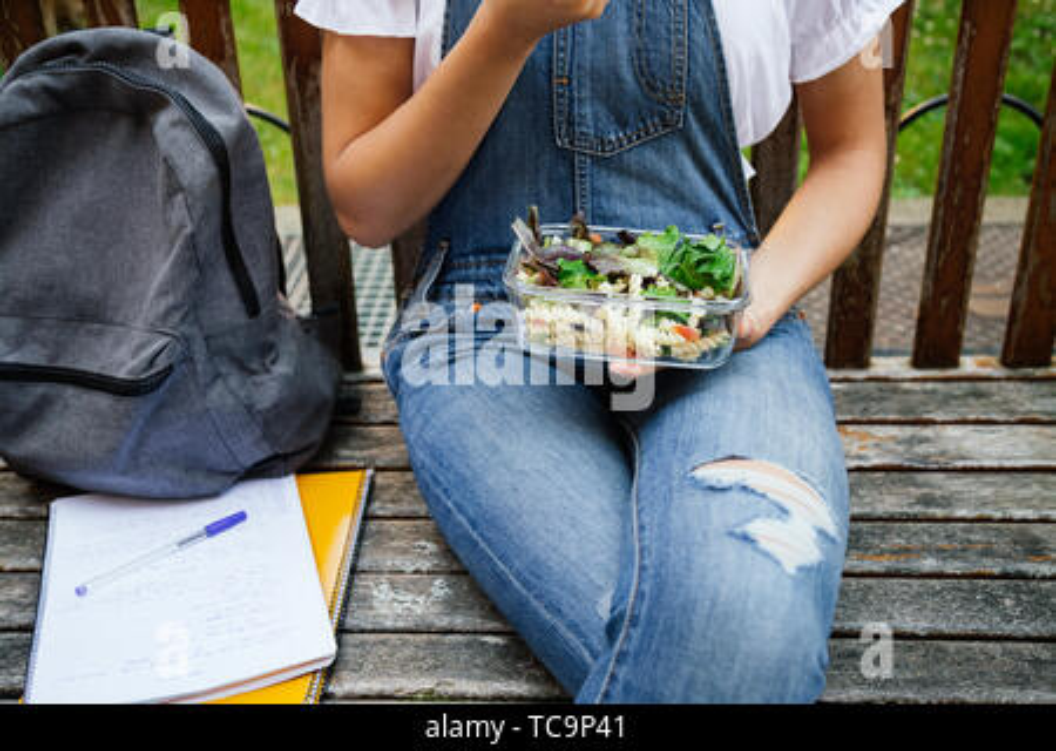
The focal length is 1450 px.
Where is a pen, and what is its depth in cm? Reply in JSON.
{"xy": [163, 552], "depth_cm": 107.2}
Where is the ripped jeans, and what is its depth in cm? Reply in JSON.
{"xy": [648, 517], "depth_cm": 94.7}
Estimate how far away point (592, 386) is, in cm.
108.9
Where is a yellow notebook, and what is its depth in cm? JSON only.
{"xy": [332, 562], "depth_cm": 108.3}
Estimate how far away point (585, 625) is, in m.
0.936
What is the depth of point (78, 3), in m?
1.229
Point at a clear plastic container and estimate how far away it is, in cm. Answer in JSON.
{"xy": [625, 318], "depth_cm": 95.0}
